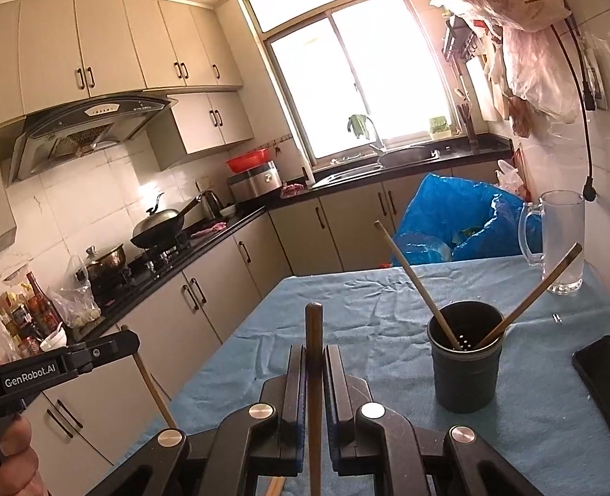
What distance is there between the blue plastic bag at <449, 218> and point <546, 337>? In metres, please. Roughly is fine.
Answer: 0.5 meters
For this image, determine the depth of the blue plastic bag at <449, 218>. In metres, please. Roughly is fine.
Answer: 0.8 meters
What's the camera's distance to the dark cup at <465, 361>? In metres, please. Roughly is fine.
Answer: 0.2 meters
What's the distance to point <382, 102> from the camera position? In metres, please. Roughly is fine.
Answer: 1.8 meters
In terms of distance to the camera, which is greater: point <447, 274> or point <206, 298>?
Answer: point <206, 298>
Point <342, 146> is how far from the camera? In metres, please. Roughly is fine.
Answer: 2.1 meters
